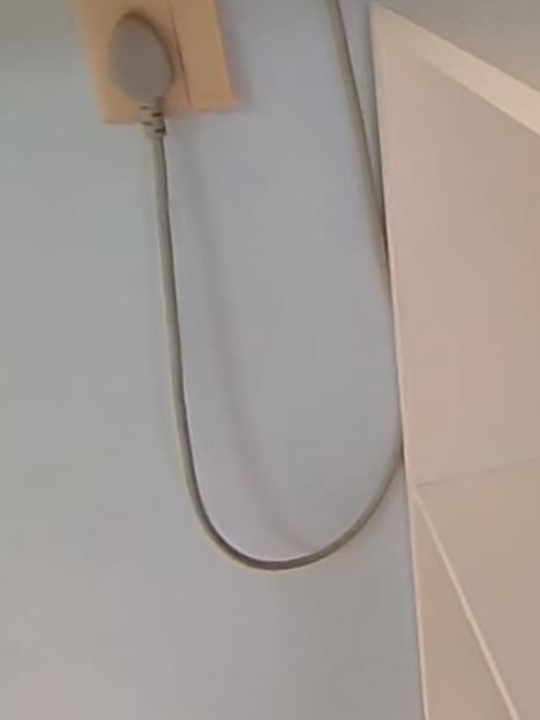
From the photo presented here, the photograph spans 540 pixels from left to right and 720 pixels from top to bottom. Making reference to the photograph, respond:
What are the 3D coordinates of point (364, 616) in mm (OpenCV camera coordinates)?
(99, 268, 841)

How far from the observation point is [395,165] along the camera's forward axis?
57.5 centimetres

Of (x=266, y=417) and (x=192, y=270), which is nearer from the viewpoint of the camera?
(x=192, y=270)

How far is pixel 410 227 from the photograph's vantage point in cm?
60.0

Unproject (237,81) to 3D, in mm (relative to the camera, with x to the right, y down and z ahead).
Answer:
(-21, -189, 568)

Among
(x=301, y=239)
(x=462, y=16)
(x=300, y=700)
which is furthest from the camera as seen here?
(x=300, y=700)

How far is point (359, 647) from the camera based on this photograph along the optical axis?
0.841 meters

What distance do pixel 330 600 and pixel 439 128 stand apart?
49.0 centimetres

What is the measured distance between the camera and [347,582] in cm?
83.4

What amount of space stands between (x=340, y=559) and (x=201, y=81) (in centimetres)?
49.6

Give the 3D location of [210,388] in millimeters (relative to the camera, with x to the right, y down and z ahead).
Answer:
(-45, 23, 652)

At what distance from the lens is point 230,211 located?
60.4 centimetres

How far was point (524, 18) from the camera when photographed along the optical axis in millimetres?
481

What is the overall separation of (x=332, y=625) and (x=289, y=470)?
201 mm

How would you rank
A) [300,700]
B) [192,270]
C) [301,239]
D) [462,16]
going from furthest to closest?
[300,700]
[301,239]
[192,270]
[462,16]

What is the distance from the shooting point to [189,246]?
0.583 meters

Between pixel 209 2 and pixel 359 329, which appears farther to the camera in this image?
pixel 359 329

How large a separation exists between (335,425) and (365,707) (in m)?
0.319

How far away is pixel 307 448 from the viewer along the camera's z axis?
74.7 cm

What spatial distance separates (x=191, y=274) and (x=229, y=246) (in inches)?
1.64

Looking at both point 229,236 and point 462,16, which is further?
point 229,236

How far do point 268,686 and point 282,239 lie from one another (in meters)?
0.455

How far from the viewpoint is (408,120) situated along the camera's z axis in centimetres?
55.9
